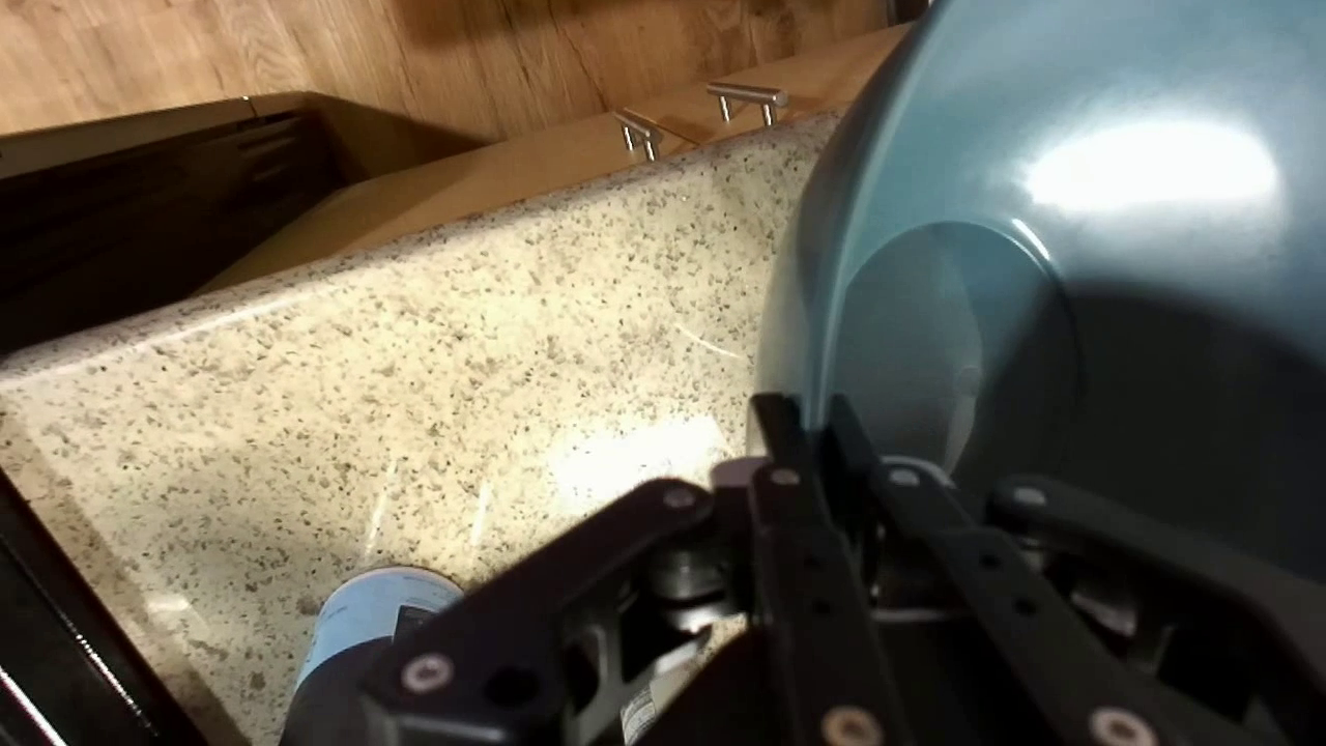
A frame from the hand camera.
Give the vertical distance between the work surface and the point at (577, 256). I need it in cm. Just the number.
0.0
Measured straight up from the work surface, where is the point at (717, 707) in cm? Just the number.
29.9
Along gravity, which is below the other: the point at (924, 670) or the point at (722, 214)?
point at (722, 214)
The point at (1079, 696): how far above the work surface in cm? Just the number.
31.2
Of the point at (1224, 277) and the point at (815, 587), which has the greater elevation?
point at (815, 587)
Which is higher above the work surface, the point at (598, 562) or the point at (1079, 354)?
point at (598, 562)
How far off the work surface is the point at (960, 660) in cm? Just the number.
29.8
